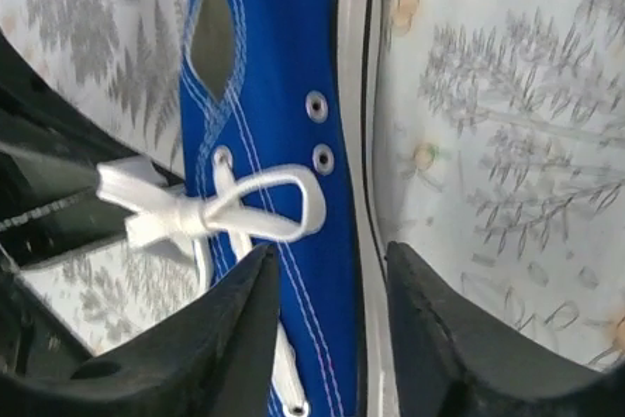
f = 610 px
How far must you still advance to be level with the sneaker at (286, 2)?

9.2 centimeters

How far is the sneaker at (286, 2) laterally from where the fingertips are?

left by 1.5 centimeters

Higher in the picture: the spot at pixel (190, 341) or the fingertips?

the fingertips

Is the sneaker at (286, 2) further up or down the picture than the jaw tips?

up

